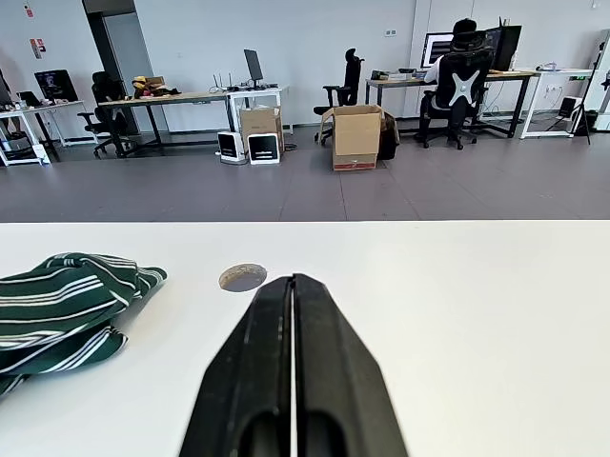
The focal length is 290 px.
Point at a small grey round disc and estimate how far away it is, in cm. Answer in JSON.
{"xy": [243, 276], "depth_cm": 36.8}
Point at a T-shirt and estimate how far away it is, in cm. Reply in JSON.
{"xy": [57, 308], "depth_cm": 27.7}
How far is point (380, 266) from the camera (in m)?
0.359
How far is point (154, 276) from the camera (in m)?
0.345
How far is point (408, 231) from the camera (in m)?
0.423
